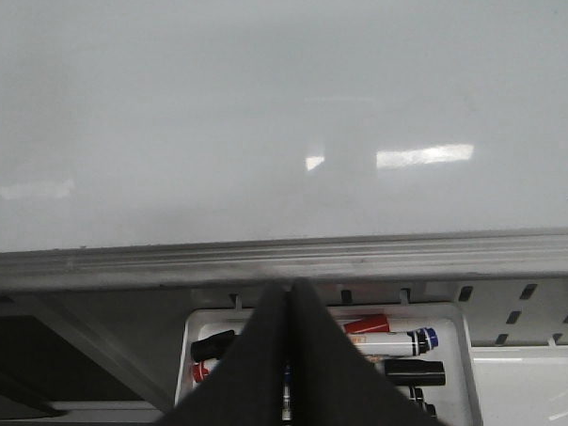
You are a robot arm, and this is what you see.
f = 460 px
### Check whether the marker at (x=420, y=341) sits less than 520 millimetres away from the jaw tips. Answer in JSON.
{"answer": true}

